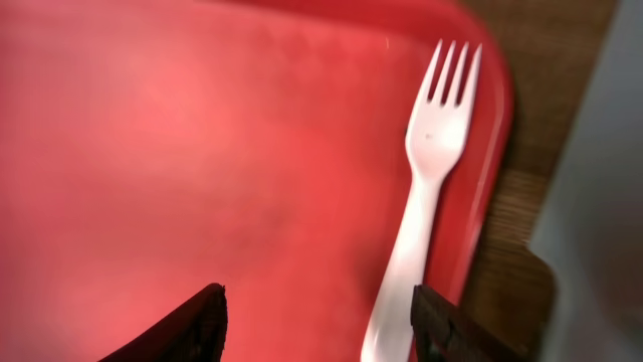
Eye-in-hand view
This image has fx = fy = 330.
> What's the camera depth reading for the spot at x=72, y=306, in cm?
18.1 cm.
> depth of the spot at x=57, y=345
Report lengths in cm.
18.5 cm.
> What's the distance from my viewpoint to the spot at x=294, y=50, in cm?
15.3 cm.
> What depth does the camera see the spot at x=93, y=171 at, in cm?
17.1 cm.
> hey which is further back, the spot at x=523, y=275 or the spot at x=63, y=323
The spot at x=63, y=323.
